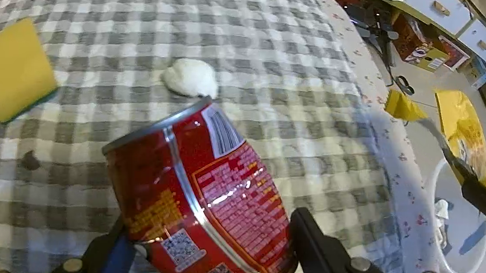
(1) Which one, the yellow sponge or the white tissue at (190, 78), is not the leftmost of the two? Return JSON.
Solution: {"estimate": "the white tissue"}
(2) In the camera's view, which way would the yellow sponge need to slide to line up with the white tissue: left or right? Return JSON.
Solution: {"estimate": "right"}
